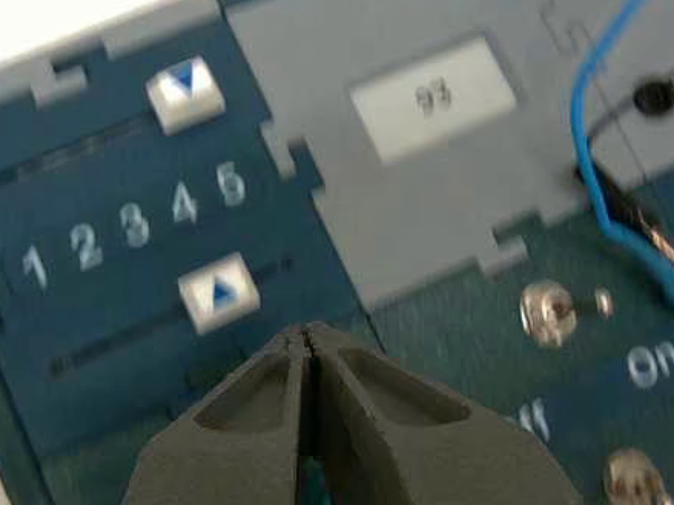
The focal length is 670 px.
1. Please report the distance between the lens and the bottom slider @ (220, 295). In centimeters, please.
Roughly 18.1 centimetres.
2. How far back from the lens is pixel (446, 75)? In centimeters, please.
Looks like 21.1 centimetres.
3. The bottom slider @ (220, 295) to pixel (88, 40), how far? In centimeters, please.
Somewhere around 8.7 centimetres.
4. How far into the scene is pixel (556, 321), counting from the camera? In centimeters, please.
Depth: 20.5 centimetres.
